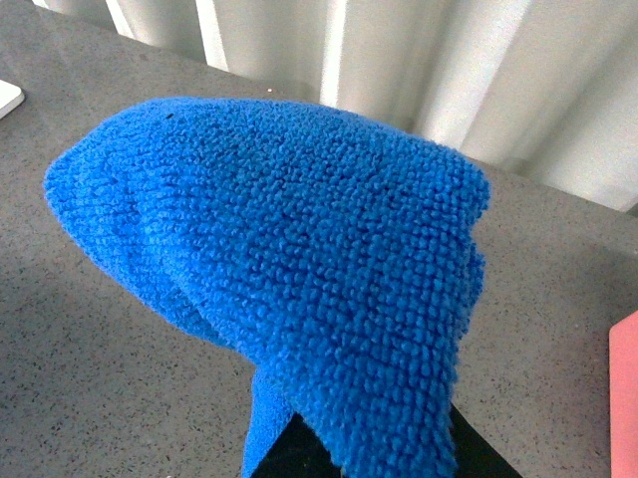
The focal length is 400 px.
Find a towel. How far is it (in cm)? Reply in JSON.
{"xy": [290, 259], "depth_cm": 6.8}
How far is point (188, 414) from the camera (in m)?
0.303
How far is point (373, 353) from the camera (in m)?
0.063
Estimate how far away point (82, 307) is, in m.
0.343
